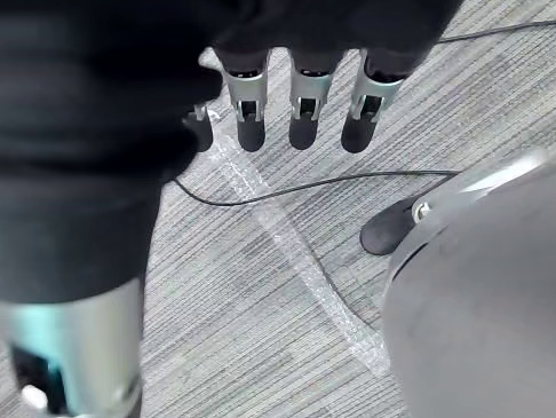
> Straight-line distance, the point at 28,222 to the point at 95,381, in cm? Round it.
About 3 centimeters, straight-line.
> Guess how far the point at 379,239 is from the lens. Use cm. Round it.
56 centimeters.
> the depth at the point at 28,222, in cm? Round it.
Its depth is about 5 centimeters.
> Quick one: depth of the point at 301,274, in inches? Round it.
Somewhere near 24 inches.
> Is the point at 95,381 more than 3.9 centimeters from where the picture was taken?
Yes.
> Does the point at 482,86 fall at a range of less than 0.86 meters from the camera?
Yes.
